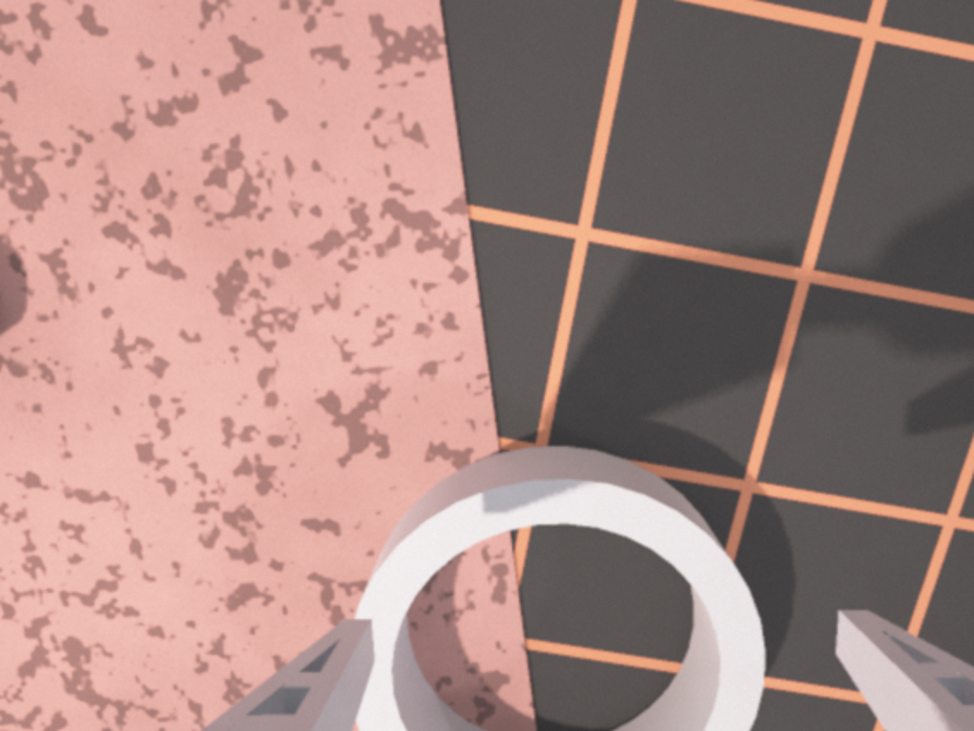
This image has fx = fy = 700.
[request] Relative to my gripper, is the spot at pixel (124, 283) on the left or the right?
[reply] left
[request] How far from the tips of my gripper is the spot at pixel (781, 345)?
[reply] 0.090 meters
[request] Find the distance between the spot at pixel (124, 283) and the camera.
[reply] 0.164 meters
